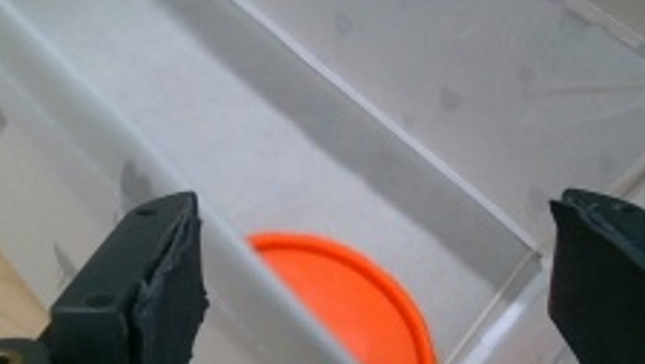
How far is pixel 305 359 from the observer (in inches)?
6.09

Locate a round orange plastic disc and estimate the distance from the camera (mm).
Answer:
(351, 319), 350 mm

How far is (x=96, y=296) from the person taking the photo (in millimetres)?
70

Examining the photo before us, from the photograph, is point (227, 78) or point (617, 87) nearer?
point (617, 87)

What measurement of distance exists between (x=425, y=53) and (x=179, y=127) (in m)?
0.178

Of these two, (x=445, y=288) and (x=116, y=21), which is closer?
(x=445, y=288)

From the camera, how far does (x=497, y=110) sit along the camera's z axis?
1.359ft

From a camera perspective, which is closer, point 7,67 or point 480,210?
point 7,67

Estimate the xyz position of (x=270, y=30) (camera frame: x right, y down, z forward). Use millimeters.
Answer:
(-42, -125, 515)

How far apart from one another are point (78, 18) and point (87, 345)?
1.506ft

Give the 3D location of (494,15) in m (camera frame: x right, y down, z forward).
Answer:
(0.106, -0.103, 0.385)

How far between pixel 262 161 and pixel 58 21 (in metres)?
0.192

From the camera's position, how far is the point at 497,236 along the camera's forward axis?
43.6 cm

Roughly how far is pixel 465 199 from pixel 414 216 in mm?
46

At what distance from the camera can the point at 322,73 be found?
49.6cm

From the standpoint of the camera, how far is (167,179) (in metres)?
0.166

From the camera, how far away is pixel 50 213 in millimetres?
235

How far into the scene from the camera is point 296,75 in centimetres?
49.0
